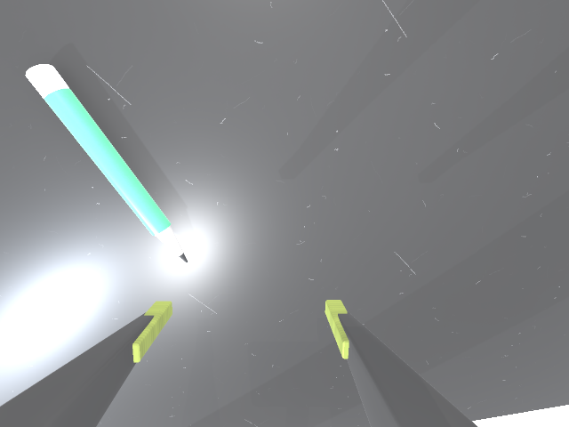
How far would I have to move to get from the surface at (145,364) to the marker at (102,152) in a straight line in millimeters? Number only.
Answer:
180
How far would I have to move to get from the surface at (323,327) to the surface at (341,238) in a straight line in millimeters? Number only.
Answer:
82
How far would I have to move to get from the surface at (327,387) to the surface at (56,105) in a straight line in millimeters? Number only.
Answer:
286
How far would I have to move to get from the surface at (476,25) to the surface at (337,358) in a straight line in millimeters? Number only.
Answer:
247
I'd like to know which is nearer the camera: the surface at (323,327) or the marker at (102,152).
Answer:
marker at (102,152)
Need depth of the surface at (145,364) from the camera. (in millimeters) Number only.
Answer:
229
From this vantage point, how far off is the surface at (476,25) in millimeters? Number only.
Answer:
142
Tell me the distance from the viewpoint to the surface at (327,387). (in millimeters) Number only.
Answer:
248
